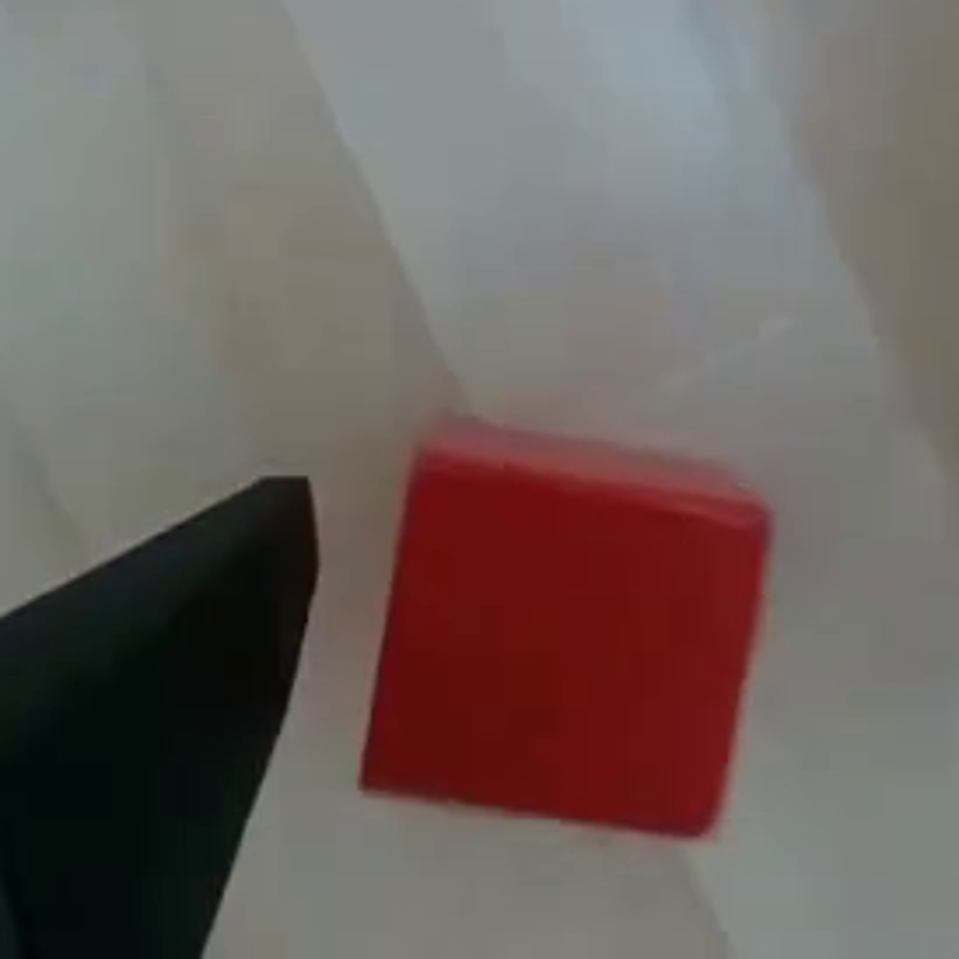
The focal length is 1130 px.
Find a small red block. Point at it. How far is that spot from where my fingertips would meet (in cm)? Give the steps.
Where the fingertips would meet: pixel (682, 527), depth ≈ 10.9 cm
Small red block: pixel (568, 628), depth ≈ 8.9 cm
Ahead = object depth − fingertip depth = 8.9 − 10.9 = -2.0 cm
Right of the fingertips ≈ -1.1 cm
Down from the fingertips ≈ 0.5 cm
Total distance = √(ahead² + right² + down²) = √((-2.0)² + (-1.1)² + 0.5²) = 2.3 cm
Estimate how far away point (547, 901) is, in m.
0.124
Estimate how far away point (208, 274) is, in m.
0.121
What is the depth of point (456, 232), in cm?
12.2
